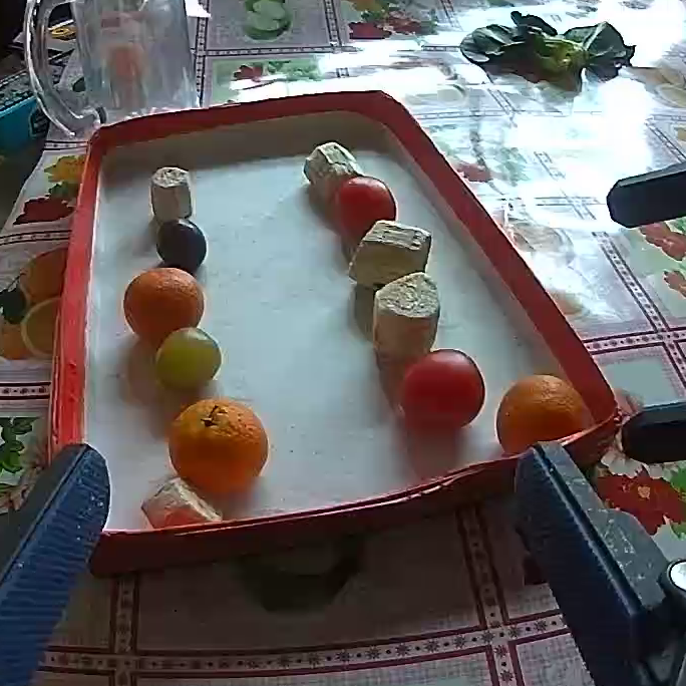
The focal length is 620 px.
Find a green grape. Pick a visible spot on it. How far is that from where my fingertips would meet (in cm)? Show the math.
Where the fingertips would meet: pixel (309, 445), depth: about 13.1 cm
Green grape: pixel (187, 356), depth: about 24.7 cm
Ahead = object depth - fingertip depth = 24.7 - 13.1 = 11.6 cm
Right of the fingertips: about -5.0 cm
Down from the fingertips: about -0.5 cm
Total distance = sqrt(ahead^2 + right^2 + down^2) = sqrt(11.6^2 + (-5.0)^2 + (-0.5)^2) = 12.6 cm
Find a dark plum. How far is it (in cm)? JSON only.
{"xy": [182, 244], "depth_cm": 31.0}
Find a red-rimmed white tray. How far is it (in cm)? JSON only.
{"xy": [242, 535], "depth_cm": 18.3}
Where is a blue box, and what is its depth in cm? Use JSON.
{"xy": [1, 118], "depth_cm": 42.3}
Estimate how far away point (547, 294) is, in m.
0.255
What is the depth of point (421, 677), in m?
0.164
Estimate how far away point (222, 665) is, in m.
0.171
